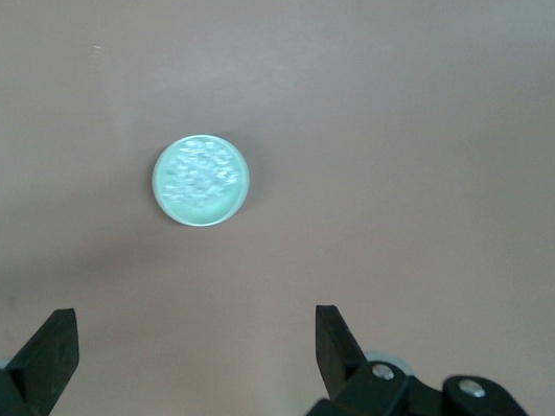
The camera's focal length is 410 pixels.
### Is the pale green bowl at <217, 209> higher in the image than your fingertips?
Yes.

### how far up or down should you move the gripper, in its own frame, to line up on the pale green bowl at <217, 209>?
It's 5.7 centimetres down.

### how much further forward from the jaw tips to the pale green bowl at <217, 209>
That'd be 44.5 centimetres.

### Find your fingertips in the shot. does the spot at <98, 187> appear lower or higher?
The spot at <98, 187> is higher in the shot.

